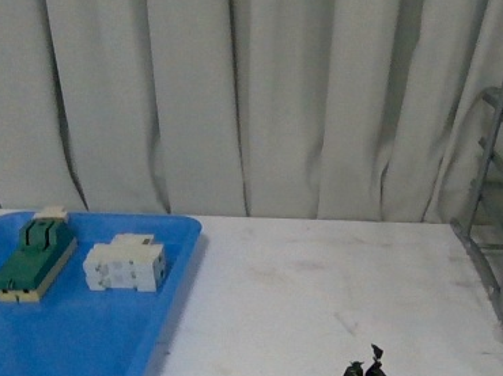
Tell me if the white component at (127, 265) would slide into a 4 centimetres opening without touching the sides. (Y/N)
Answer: N
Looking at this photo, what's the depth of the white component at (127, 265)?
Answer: The white component at (127, 265) sits about 58 centimetres away.
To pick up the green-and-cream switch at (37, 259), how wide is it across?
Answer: Around 6 centimetres across.
